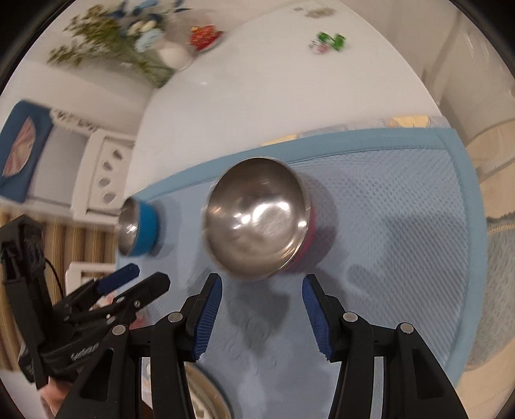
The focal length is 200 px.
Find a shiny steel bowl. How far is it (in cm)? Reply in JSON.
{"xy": [256, 217], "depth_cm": 21.8}
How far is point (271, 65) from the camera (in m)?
0.301
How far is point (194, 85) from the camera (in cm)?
41.4
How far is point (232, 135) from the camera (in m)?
0.304
